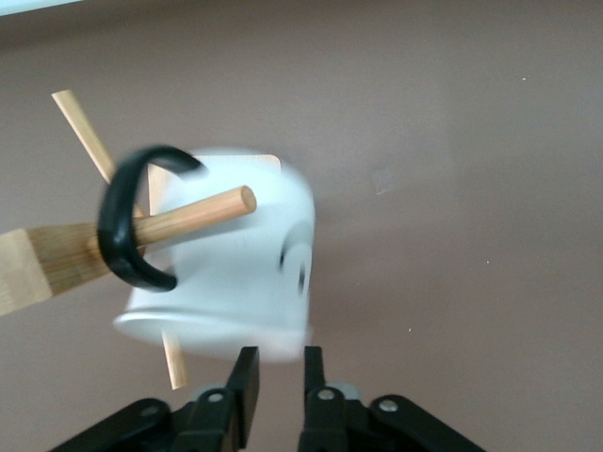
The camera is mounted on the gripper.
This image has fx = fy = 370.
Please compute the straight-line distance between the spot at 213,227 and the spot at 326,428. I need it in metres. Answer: Close to 0.107 m.
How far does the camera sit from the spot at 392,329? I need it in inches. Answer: It's 18.4 in away.
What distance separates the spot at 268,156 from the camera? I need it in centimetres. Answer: That's 44.1 cm.
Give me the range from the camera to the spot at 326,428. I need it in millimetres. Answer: I'd estimate 95 mm.
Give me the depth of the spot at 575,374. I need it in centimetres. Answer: It's about 47.6 cm away.
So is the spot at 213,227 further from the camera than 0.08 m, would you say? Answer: yes
